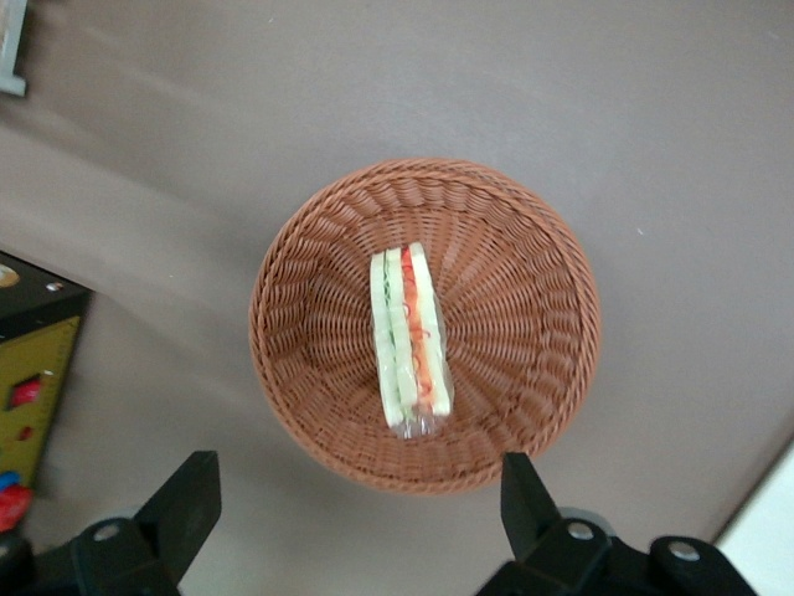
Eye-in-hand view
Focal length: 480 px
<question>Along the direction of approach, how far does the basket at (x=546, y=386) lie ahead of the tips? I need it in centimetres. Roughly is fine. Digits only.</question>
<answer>26</answer>
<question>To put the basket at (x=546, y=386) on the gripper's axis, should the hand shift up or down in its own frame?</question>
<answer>down</answer>
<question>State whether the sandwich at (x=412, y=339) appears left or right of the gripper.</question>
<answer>right</answer>
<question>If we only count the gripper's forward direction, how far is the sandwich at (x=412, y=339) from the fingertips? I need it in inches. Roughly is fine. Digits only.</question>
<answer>8</answer>
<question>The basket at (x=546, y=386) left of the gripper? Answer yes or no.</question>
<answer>no</answer>
